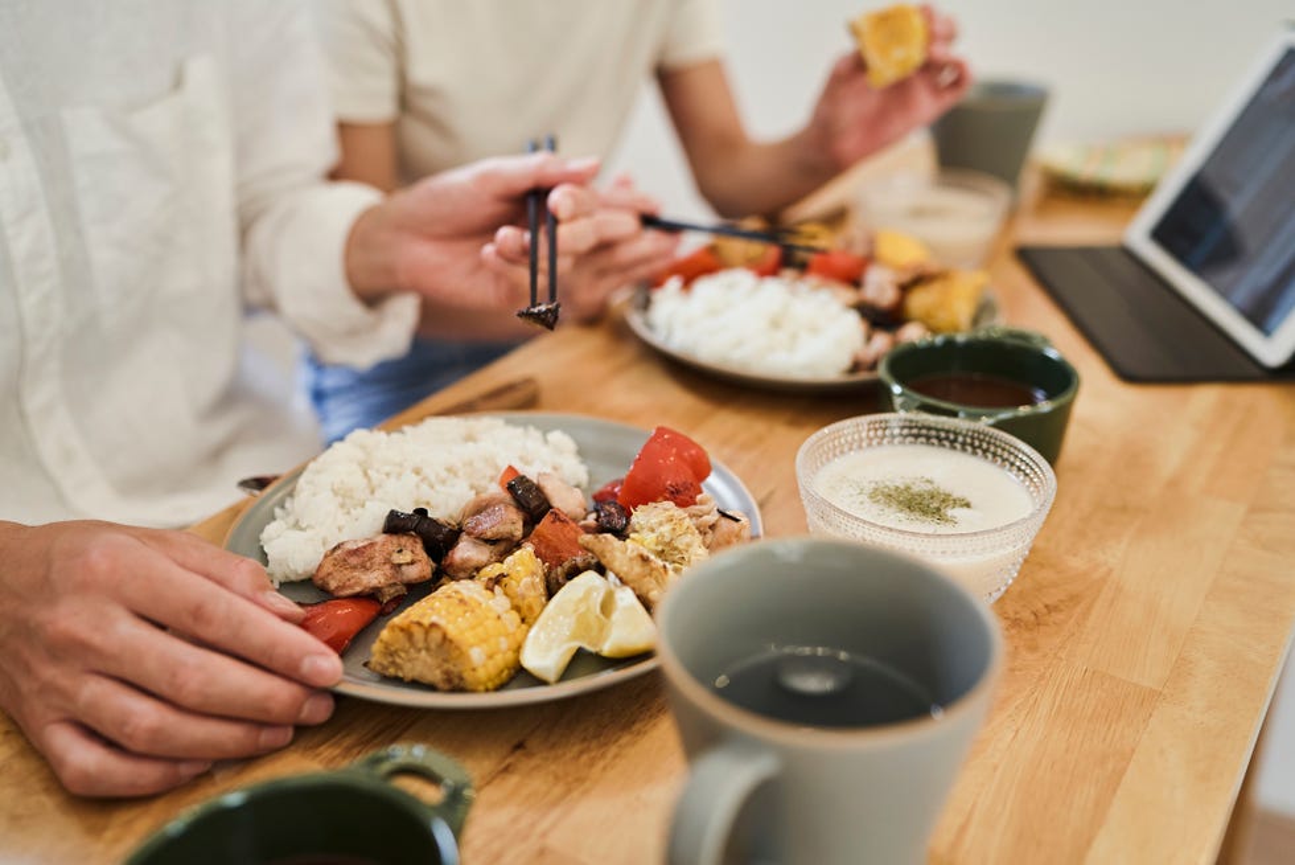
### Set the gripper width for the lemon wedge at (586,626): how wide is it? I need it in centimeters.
3.2

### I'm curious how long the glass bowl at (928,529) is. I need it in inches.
4.5

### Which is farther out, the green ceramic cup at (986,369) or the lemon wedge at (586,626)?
green ceramic cup

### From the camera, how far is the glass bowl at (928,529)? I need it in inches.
26.0

